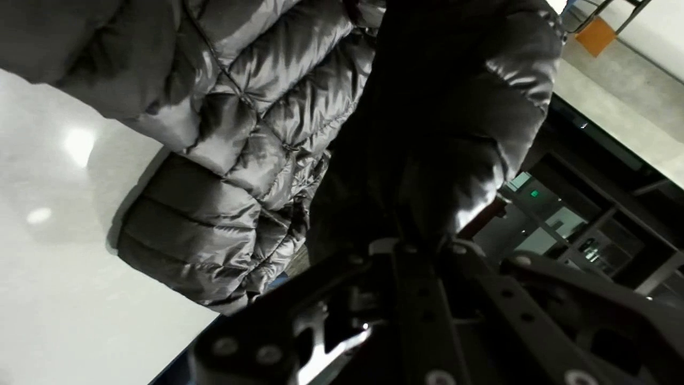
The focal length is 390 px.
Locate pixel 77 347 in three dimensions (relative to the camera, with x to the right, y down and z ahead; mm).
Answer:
(-346, 202, 512)

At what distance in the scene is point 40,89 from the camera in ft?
0.777

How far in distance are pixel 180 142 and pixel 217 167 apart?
0.152ft

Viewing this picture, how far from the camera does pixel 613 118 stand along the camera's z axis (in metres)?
4.771

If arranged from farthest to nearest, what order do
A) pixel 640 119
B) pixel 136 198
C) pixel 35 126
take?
1. pixel 640 119
2. pixel 136 198
3. pixel 35 126

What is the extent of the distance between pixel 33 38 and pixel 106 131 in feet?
0.489

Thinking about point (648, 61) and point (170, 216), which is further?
point (648, 61)

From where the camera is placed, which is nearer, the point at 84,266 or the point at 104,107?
the point at 104,107

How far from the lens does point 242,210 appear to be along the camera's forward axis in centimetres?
38.3

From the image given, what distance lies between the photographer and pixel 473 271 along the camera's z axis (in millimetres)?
113

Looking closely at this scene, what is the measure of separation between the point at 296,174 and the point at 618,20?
5.306 metres

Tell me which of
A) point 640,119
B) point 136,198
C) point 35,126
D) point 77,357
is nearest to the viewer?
point 35,126

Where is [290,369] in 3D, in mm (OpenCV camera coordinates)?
(-12, 40, 88)

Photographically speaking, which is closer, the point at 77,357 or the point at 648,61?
the point at 77,357

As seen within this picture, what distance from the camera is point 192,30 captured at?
0.238 metres

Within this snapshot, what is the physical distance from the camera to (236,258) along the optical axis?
0.405m

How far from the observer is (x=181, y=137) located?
0.835ft

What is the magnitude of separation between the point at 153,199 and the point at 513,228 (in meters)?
7.387

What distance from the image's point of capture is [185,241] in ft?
1.232

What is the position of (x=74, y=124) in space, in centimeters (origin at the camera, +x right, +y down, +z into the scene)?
(-18.6, -4.7, 27.1)

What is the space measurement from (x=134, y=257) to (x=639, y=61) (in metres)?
5.789

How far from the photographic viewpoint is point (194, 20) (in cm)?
23.7

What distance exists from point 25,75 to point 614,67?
577.2cm
